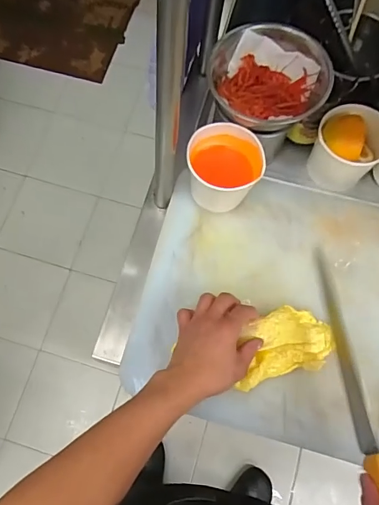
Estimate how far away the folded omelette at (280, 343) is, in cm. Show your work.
Edges: (236, 383), (332, 352)
True size ~ 12.5 cm
Size in pixels = sqrt((332 - 236)**2 + (383 - 352)**2) = 101 px
Focal length ~ 420 px
Distance = focal length * true size / size in pixels = 420 * 12.5 / 101 = 52.0 cm
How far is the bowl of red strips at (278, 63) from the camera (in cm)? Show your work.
Edges: (207, 78), (334, 78)
True size ~ 16.0 cm
Size in pixels = 334 - 207 = 127 px
Distance = focal length * true size / size in pixels = 420 * 16.0 / 127 = 52.9 cm
